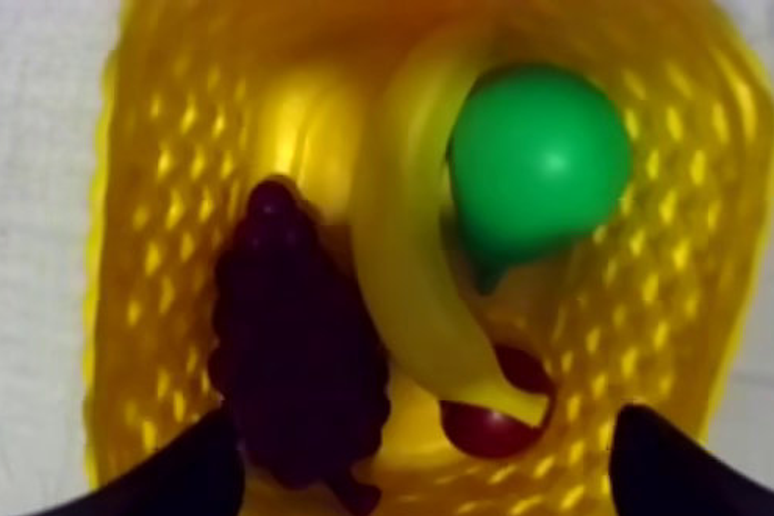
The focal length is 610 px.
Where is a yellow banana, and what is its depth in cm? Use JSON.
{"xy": [435, 338], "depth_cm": 20.8}
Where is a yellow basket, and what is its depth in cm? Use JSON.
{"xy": [249, 78], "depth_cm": 19.3}
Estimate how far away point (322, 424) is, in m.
0.210
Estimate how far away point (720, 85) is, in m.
0.164
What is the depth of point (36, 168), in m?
0.209
